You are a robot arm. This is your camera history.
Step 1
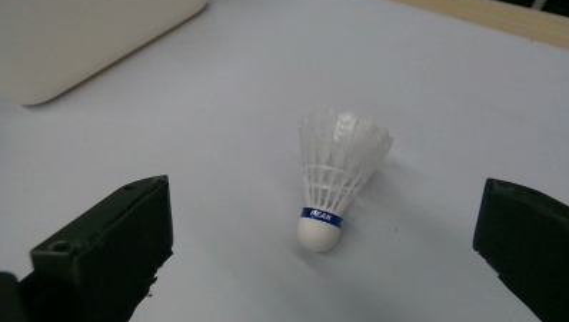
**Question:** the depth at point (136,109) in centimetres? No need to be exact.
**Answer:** 28cm

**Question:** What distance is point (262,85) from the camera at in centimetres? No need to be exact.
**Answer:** 28cm

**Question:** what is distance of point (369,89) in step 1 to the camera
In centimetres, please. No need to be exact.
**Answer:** 26cm

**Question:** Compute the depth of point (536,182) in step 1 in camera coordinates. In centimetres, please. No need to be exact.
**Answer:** 19cm

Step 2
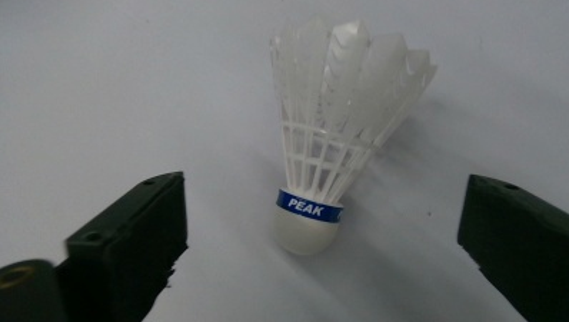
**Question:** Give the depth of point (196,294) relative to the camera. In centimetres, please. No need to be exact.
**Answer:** 13cm

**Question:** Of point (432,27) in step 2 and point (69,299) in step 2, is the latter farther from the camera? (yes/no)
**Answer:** no

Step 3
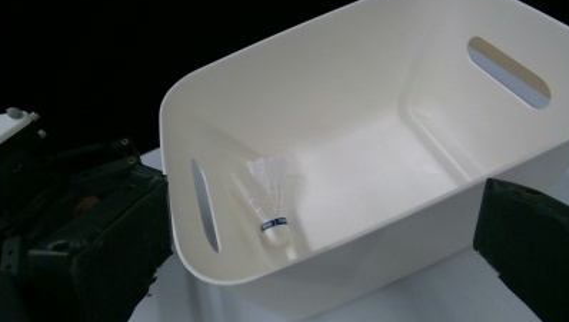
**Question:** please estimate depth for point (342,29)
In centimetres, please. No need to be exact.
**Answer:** 27cm

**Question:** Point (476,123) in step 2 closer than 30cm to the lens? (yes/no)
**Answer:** yes

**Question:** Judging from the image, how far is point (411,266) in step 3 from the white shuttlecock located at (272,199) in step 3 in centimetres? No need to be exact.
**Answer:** 15cm

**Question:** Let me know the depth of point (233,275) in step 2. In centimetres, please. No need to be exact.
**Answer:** 13cm

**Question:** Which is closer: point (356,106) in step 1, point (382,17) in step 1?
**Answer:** point (356,106) in step 1

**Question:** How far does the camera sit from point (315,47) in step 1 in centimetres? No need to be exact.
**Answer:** 30cm

